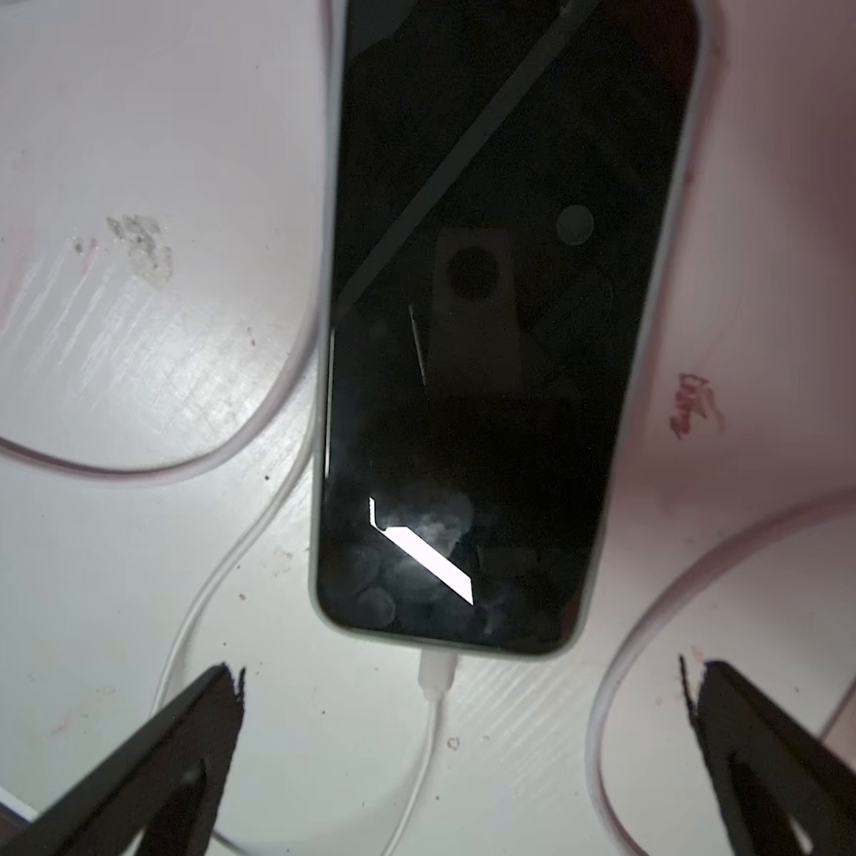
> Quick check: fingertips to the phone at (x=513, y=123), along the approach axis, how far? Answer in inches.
2.0 inches
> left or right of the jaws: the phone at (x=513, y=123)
right
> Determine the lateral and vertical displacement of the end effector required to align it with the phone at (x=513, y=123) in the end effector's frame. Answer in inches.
right: 0.4 inches, then up: 3.7 inches
